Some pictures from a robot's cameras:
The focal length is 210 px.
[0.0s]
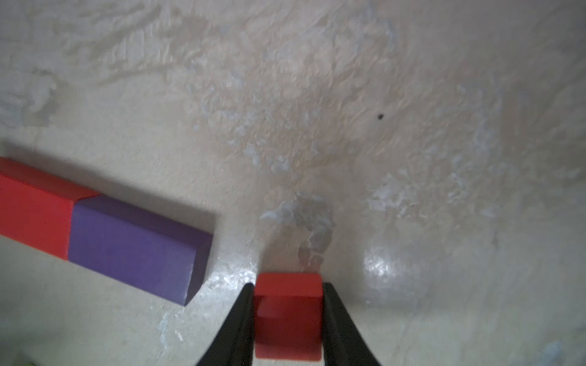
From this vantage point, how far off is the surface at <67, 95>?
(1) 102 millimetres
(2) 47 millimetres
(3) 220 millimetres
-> (1)
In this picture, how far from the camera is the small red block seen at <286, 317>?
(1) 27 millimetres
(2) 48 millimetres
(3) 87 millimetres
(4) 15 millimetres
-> (3)
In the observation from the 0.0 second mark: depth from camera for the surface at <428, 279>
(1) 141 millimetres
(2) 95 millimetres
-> (2)
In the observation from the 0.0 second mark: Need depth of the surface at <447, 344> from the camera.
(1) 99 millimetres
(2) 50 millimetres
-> (1)
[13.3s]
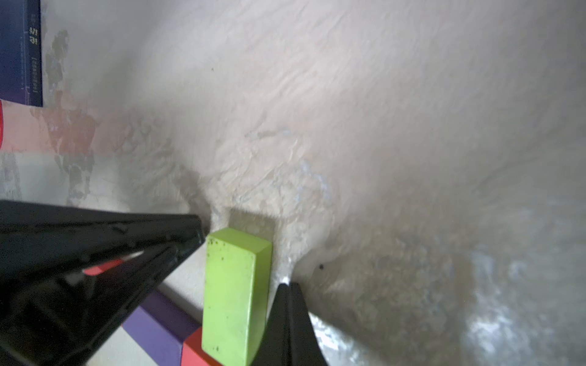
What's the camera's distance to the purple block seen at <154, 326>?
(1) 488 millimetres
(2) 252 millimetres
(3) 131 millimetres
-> (3)
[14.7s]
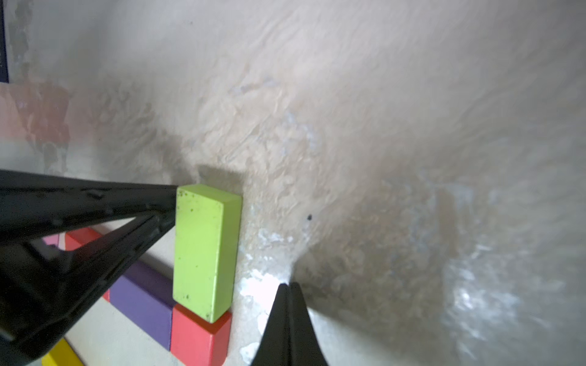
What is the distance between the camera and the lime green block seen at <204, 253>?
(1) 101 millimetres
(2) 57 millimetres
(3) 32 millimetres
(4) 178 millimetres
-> (1)
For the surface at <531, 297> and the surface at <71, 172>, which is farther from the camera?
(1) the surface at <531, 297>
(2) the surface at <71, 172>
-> (2)
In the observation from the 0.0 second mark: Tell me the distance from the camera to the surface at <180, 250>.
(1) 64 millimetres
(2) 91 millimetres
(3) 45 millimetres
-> (2)
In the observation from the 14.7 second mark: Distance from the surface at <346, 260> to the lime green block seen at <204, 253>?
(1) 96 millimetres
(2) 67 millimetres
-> (2)
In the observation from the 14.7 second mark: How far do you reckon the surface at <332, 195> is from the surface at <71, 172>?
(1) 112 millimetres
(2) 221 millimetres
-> (2)
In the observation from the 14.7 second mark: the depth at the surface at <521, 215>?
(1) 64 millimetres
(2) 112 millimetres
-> (1)
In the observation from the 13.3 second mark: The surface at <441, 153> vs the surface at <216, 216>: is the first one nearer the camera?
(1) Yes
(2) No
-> (1)
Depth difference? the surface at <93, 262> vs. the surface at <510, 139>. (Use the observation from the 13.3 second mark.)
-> 21 millimetres
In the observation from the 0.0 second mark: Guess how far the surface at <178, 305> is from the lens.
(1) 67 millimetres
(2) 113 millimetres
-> (2)
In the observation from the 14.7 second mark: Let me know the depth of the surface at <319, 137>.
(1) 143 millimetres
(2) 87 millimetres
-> (2)
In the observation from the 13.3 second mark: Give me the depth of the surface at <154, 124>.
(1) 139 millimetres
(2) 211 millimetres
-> (1)
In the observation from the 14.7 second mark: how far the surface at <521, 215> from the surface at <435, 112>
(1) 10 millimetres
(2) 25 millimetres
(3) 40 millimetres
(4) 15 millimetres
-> (3)
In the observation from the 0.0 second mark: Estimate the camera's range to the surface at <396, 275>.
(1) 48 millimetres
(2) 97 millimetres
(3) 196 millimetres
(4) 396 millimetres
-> (2)
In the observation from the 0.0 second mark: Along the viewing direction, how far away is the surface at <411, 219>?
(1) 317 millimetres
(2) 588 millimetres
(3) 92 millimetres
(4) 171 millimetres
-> (3)
